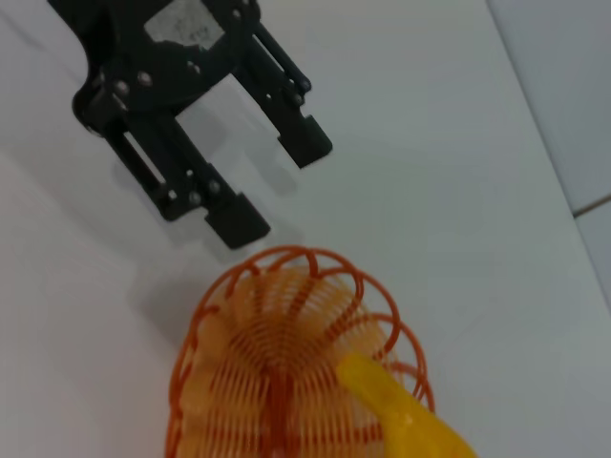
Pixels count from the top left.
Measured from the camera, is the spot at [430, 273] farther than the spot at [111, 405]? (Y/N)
Y
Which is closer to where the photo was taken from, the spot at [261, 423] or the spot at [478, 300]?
spot at [261, 423]
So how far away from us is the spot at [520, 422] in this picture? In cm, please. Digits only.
33
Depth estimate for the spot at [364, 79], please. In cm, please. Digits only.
39
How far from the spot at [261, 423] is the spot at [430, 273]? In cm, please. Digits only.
14
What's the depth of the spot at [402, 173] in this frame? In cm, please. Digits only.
37
